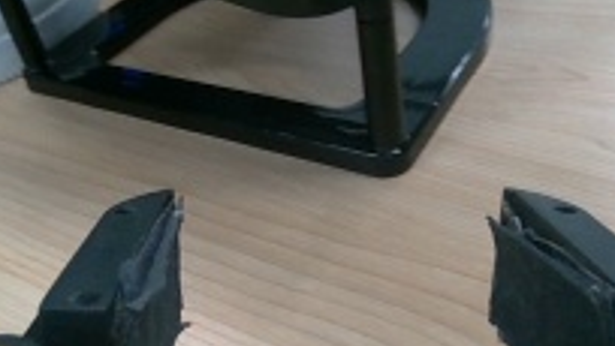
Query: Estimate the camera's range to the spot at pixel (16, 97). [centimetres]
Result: 42.1 cm
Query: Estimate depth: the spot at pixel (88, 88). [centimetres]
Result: 39.3 cm
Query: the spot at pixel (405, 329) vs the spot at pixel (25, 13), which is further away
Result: the spot at pixel (25, 13)
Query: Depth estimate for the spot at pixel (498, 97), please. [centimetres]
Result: 34.0 cm
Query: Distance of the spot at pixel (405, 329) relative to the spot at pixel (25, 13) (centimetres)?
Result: 30.5 cm
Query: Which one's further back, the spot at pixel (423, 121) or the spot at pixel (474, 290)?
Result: the spot at pixel (423, 121)
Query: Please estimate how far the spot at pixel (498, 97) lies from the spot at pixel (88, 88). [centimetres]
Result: 23.6 cm
